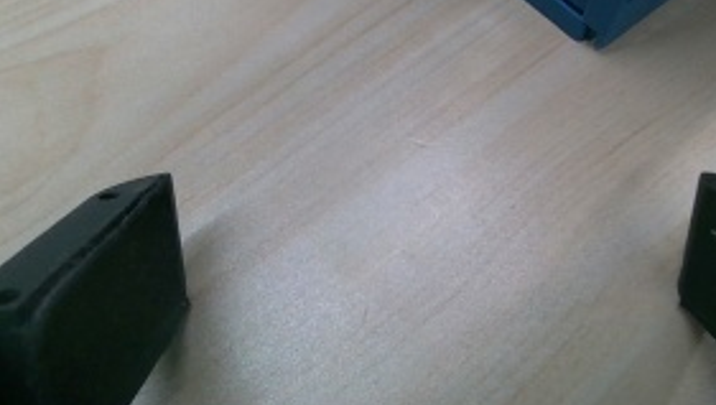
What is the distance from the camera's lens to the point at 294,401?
0.095m

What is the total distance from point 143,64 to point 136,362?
7.3 cm

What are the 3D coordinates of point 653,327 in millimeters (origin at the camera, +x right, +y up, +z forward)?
(52, -22, 97)

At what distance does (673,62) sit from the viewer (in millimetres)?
119

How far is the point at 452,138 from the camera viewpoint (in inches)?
4.45

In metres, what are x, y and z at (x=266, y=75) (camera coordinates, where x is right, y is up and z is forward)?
(-0.020, 0.028, 0.121)

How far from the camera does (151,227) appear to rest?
7.9 centimetres

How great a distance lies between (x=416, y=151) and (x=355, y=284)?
1.18 inches

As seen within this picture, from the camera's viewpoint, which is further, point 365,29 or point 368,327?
point 365,29

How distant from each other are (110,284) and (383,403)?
0.048 m

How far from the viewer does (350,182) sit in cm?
11.0

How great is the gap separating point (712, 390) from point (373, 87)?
0.275ft

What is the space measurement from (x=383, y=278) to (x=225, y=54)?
6.2 centimetres

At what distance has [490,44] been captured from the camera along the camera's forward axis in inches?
4.82

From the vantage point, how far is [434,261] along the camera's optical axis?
10.3 cm

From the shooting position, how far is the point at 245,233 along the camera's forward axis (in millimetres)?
107

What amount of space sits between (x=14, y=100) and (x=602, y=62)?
12.9cm

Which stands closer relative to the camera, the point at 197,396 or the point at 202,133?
the point at 197,396

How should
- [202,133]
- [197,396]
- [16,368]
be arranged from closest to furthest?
[16,368] < [197,396] < [202,133]

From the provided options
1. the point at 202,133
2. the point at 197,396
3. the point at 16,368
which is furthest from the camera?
the point at 202,133

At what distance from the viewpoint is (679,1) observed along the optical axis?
126 mm

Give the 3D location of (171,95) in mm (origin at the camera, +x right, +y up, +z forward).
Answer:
(-40, 23, 120)

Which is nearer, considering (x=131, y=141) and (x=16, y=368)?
(x=16, y=368)
